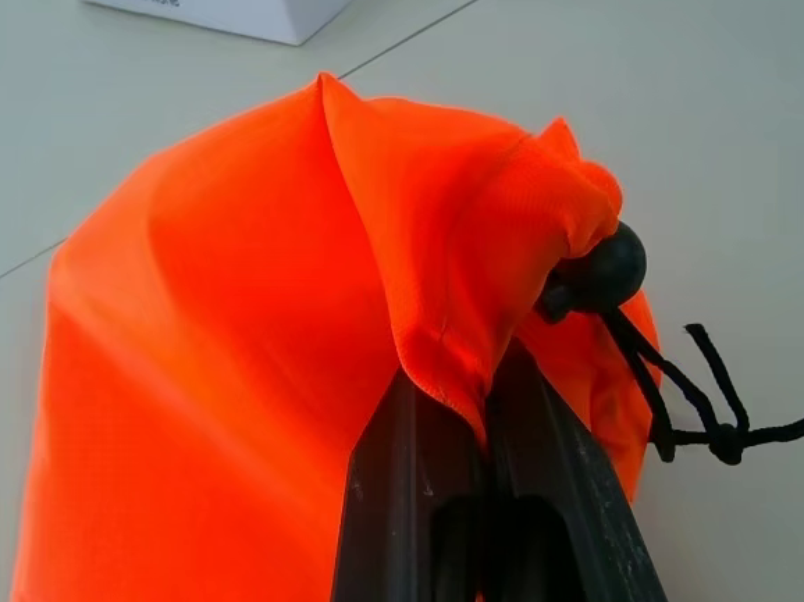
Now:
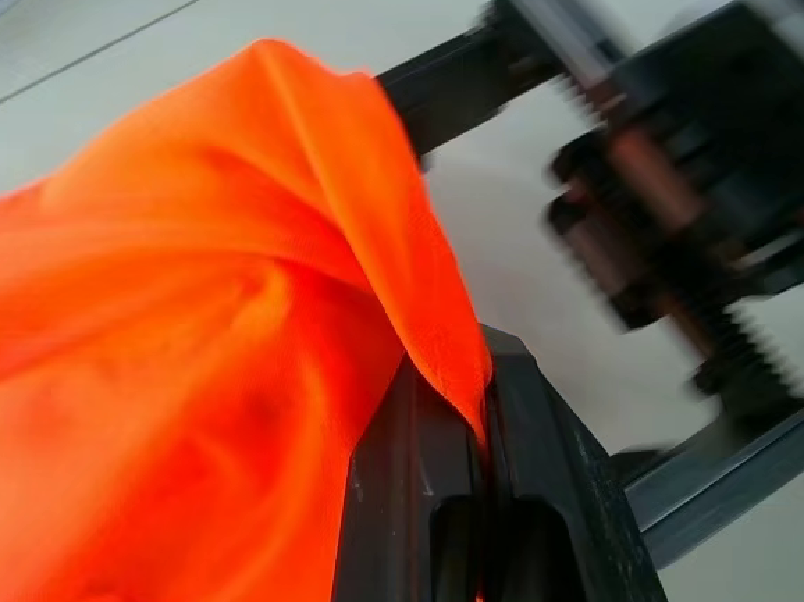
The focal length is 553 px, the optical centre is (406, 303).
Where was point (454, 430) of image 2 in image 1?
on the gripper
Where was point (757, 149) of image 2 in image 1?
out of view
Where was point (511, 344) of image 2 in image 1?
on the gripper
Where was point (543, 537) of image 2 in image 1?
on the gripper
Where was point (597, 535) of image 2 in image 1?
on the gripper
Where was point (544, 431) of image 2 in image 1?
on the gripper
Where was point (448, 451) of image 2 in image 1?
on the gripper
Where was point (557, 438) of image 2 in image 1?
on the gripper
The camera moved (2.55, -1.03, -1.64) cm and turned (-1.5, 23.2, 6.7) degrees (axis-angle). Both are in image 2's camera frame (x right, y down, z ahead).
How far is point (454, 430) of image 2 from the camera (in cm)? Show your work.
Same point in image 1: it moves with the camera, so can't triangulate
Estimated depth ≈ 6.6 cm
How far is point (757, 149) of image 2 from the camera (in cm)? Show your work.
Same point in image 1: out of view, so can't triangulate
Estimated depth ≈ 8.3 cm
